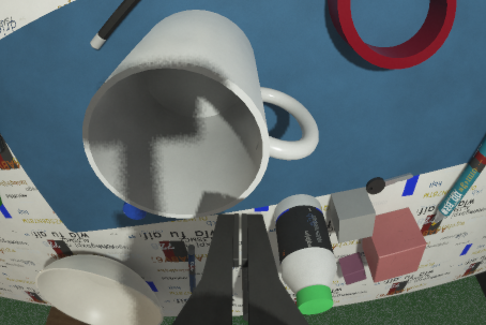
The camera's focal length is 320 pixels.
Query: Identify whether the bottle is left or right of the gripper in the image.
1) left
2) right
Result: 2
Query: Right or left: which way to slide the gripper toward the cube @ <352, 215>?
1) right
2) left
Result: 1
Query: Measured only along the gripper's pointing direction, how far away from the fingertips is the bottle?
1) 0.4 inches
2) 2.4 inches
3) 1.3 inches
4) 0.7 inches
Result: 2
Query: you're the gripper. is the roll of tape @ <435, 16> less than 4 inches from your fingertips?
1) No
2) Yes
Result: 1
Query: Tell the distance of the fingers tips to the mug.
1) 2.7 inches
2) 10.3 inches
3) 5.2 inches
4) 1.3 inches
Result: 3
